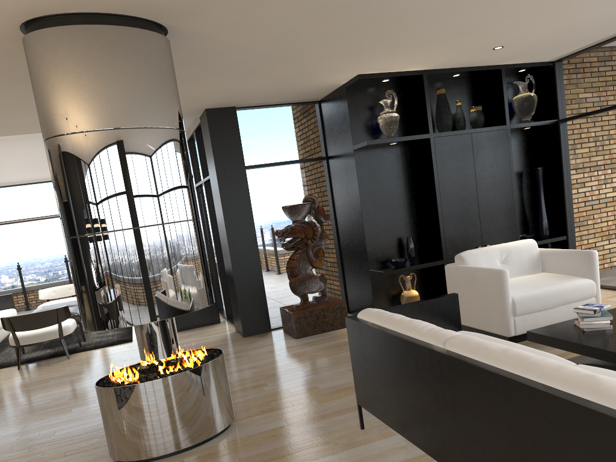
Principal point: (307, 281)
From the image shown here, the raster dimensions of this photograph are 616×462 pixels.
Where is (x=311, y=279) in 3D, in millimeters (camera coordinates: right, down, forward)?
(45, -28, 6125)

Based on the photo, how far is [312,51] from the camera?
448 centimetres

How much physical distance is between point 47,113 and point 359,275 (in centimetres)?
408

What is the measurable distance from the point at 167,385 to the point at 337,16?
9.09 ft

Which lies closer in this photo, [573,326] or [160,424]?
[160,424]

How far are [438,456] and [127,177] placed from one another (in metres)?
2.35

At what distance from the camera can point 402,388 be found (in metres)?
2.76

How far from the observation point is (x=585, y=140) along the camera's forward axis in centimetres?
618

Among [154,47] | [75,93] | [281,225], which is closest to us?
[75,93]

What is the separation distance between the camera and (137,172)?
3.22 m

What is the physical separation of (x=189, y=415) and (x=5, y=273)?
36.0 ft

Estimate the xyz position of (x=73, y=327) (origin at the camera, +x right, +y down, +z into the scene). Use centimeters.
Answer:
(-310, 60, 701)

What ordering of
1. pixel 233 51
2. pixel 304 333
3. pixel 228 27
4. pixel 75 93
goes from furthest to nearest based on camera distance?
pixel 304 333
pixel 233 51
pixel 228 27
pixel 75 93

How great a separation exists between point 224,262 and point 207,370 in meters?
4.00

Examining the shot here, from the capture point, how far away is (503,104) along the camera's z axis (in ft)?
20.3

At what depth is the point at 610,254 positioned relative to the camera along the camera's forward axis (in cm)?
615

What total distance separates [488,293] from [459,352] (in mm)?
2302

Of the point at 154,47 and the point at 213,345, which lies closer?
the point at 154,47

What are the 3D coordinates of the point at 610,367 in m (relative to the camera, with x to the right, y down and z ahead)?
(1.82, 0.52, 3.20)

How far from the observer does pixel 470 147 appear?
6060 millimetres

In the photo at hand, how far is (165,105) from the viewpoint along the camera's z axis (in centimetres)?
336

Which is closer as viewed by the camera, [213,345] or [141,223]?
[141,223]

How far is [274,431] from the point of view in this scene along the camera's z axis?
11.8ft
